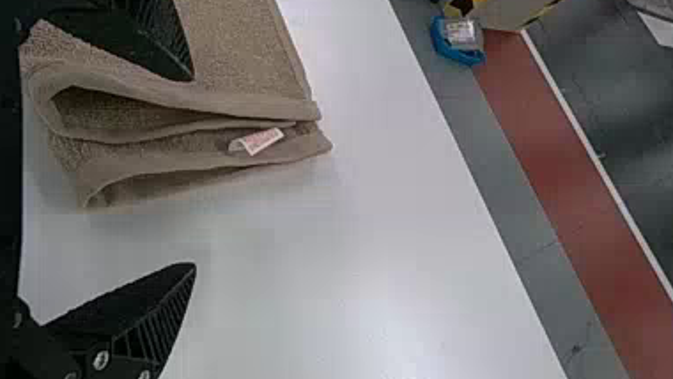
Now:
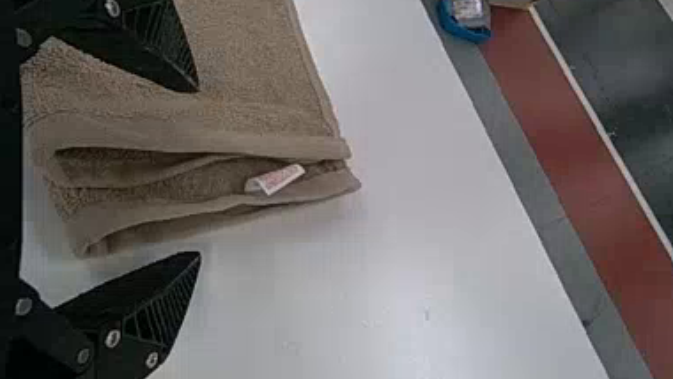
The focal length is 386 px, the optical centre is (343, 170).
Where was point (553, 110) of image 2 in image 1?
[544, 132]
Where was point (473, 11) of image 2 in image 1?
[466, 34]
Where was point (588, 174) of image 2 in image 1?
[579, 196]
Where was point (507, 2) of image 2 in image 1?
[499, 25]
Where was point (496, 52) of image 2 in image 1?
[488, 74]
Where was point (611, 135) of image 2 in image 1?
[601, 156]
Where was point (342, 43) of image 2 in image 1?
[327, 92]
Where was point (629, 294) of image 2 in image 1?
[619, 319]
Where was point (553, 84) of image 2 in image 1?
[544, 106]
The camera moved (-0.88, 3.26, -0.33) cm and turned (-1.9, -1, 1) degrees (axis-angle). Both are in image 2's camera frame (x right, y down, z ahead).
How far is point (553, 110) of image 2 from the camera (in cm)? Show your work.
Same point in image 1: (544, 132)
Lens distortion: small
Corrected for the turn = (544, 132) rotated by (1.9, 1, -1) degrees = (553, 115)
Disparity in y = 115 - 110 = 5 px, too small to triangulate
Estimated depth ≈ 226.8 cm
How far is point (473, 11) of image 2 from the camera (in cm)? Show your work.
Same point in image 1: (466, 34)
Lens distortion: small
Corrected for the turn = (466, 34) rotated by (1.9, 1, -1) degrees = (473, 16)
Disparity in y = 16 - 11 = 5 px, too small to triangulate
Estimated depth ≈ 197.4 cm
